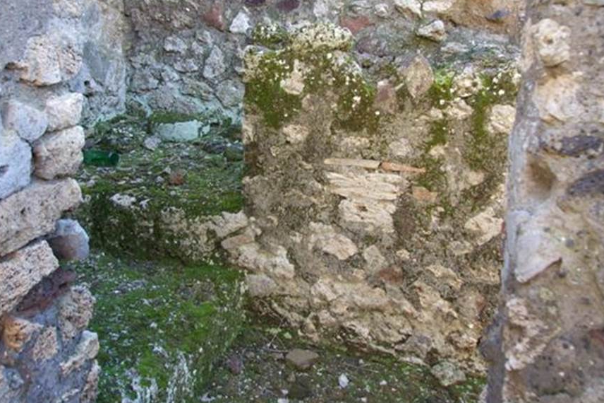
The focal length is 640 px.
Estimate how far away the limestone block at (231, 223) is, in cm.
277.5
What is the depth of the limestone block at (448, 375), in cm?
254.7
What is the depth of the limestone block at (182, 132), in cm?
387.1
